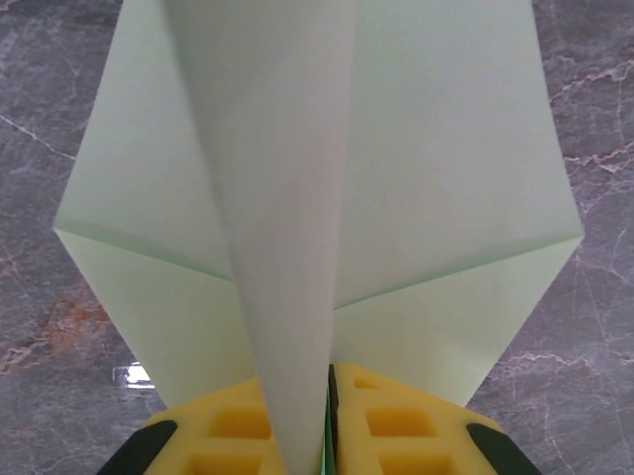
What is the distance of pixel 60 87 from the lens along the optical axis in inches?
2.77

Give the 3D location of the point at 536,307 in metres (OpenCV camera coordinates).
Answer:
(0.054, 0.018, 0.096)

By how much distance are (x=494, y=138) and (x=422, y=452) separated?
6.3cm

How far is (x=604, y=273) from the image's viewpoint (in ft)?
0.308

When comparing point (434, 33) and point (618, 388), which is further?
point (618, 388)

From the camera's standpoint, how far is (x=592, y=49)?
7.9cm

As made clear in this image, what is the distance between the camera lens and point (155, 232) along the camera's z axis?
2.97 inches

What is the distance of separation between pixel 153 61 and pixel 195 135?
0.048 ft

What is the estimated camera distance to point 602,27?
0.078 meters

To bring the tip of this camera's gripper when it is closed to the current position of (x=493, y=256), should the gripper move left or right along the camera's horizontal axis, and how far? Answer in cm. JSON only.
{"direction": "right", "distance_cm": 3.9}

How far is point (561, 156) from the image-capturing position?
8.4 cm

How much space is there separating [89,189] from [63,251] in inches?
0.63

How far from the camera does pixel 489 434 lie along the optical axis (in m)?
0.061

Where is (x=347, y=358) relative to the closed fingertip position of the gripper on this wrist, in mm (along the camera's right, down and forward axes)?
(6, -7, -6)

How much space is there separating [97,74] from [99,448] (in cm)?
8.5

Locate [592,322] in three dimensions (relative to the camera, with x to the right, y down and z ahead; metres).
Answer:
(0.069, 0.022, 0.097)

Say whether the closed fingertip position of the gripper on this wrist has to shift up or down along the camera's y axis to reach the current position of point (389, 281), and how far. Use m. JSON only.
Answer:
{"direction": "up", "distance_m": 0.025}

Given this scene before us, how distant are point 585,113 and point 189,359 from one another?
100 mm

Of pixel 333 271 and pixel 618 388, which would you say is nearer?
pixel 333 271

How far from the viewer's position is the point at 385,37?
0.240ft

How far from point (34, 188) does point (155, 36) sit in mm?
38

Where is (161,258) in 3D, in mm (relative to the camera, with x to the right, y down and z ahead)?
(-32, 5, 77)

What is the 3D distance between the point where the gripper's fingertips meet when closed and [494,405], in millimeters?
47

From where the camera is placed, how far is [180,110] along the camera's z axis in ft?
0.237
